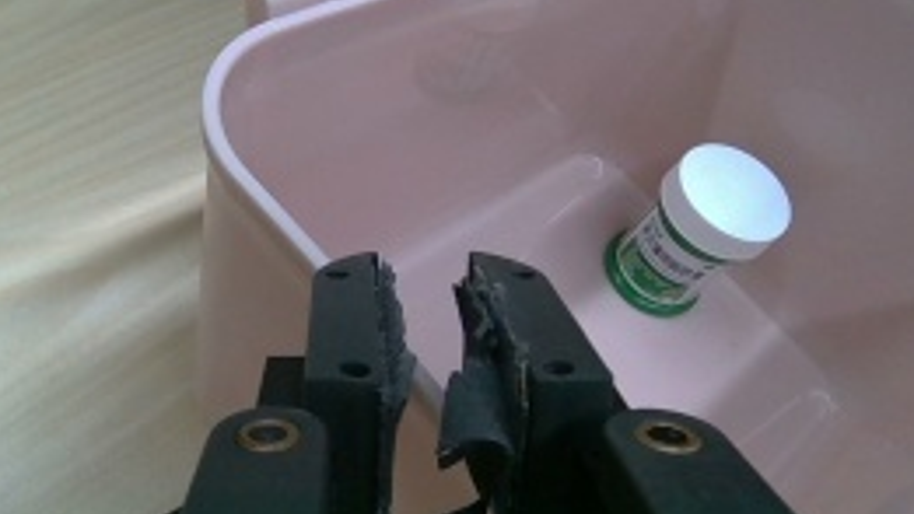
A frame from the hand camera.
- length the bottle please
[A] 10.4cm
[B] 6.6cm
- B
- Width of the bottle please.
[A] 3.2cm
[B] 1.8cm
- A
